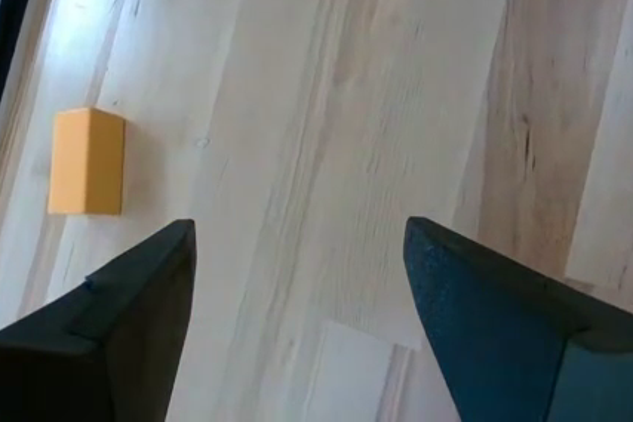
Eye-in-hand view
the orange block width, estimated ... 39 mm
the orange block estimated length ... 59 mm
